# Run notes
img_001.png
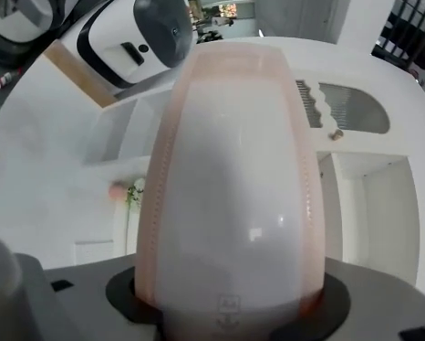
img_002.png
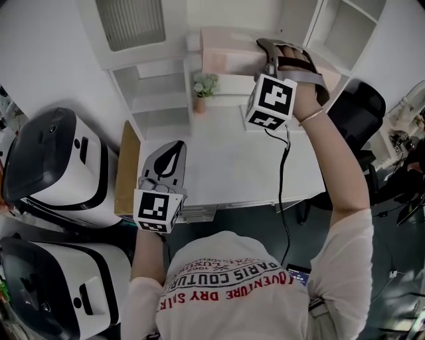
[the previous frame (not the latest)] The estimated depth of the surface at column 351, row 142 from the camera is 22.3 centimetres.
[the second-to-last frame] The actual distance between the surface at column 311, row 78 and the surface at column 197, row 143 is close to 43.9 centimetres.
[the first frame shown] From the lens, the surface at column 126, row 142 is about 40.7 centimetres away.
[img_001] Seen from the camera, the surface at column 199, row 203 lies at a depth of 7.5 centimetres.
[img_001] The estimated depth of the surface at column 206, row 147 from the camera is 8.8 centimetres.
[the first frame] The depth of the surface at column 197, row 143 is 9.1 centimetres.
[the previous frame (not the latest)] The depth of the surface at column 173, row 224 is 7.3 centimetres.
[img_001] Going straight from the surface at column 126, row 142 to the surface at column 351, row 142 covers 61.3 centimetres.
